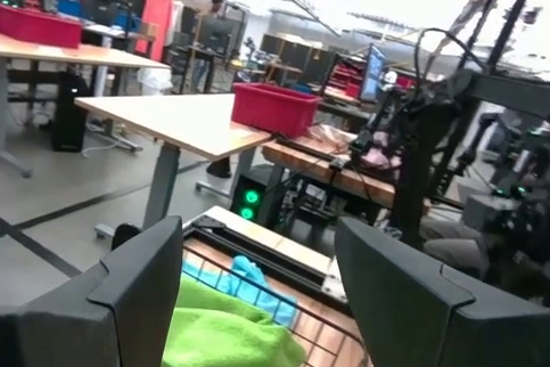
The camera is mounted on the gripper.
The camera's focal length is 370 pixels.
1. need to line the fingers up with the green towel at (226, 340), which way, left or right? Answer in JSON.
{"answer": "left"}
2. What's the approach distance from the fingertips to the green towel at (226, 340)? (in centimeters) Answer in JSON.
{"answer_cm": 19.7}
